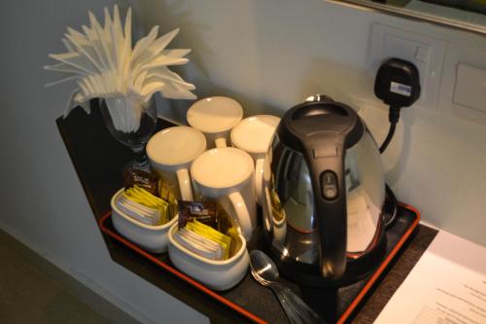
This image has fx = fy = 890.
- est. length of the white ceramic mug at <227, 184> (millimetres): 111
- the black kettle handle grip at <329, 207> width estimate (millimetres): 32
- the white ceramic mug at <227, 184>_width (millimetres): 78
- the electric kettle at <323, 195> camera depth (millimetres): 948
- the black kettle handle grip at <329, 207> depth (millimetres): 947
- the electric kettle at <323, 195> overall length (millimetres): 216
